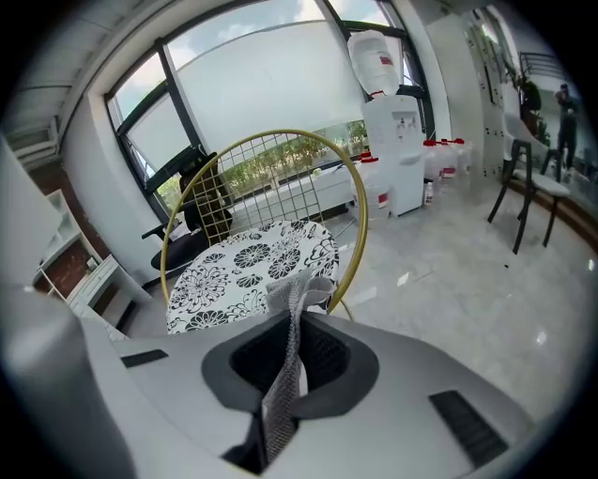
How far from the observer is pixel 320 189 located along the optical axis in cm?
113.4

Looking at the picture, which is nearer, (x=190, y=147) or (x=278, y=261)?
(x=278, y=261)

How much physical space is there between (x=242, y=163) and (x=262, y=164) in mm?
197

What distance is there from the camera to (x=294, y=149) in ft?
4.128

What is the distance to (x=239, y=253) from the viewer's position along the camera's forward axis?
1.270ft

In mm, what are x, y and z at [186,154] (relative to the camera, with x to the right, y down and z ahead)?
(-1052, -806, 996)

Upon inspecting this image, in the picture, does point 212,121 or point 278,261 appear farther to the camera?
point 212,121

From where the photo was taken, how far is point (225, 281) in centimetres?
31.3

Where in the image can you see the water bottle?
(375, 55)

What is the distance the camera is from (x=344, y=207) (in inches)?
48.74

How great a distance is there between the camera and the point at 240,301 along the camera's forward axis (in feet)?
0.846

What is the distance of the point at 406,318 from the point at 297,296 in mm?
632

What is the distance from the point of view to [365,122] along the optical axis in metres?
0.795

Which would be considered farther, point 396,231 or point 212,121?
point 212,121

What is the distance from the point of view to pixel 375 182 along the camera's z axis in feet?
2.584

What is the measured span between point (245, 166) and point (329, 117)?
95.6 centimetres

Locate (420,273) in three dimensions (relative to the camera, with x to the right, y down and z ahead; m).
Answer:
(0.607, 0.169, 0.575)

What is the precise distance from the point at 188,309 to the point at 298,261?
260 millimetres
